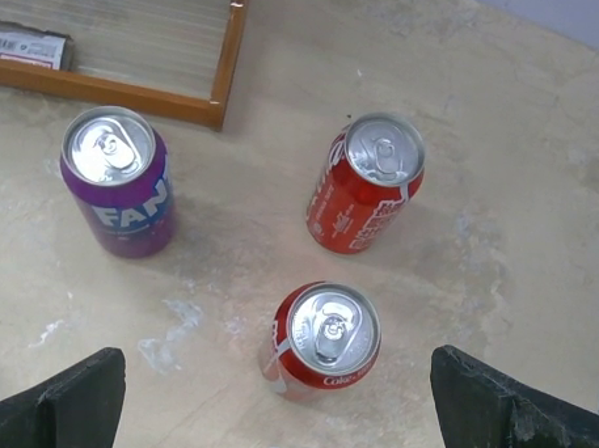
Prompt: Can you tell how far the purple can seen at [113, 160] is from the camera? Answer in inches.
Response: ~11.9 in.

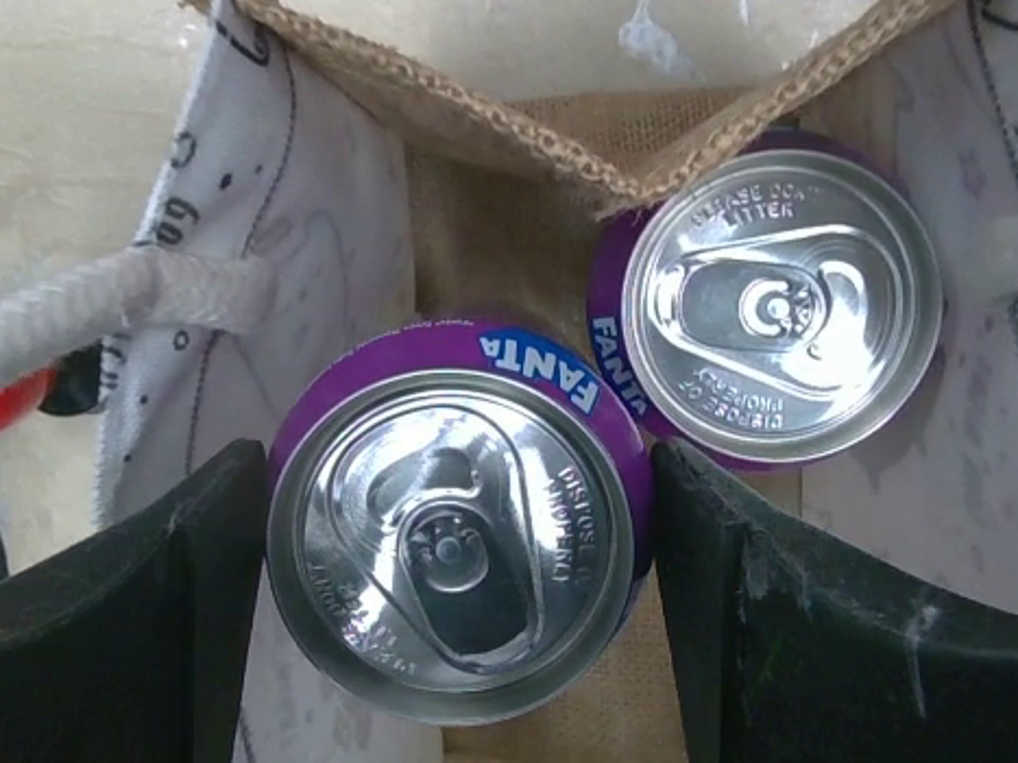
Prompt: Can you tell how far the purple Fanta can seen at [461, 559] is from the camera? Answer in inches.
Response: ~4.8 in.

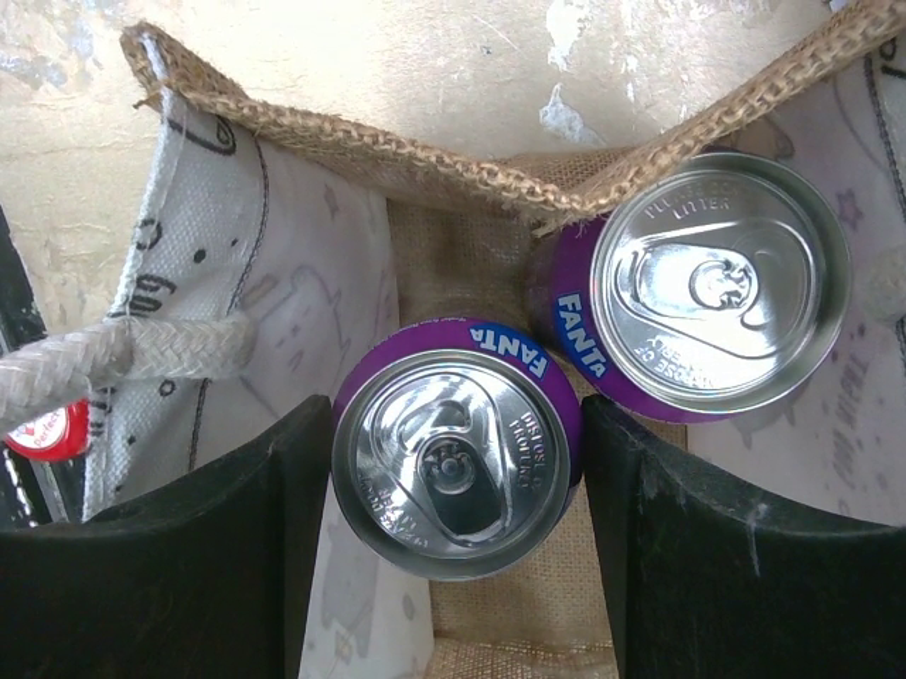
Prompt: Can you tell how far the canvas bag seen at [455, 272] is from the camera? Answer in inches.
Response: ~9.1 in.

